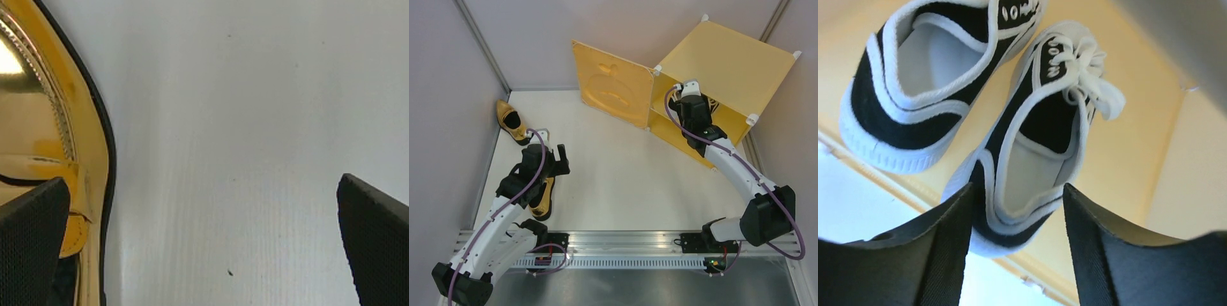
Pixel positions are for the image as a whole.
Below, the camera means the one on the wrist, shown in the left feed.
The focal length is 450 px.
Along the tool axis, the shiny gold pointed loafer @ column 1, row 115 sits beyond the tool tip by 0.081 m.
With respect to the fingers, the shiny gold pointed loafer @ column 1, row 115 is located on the left.
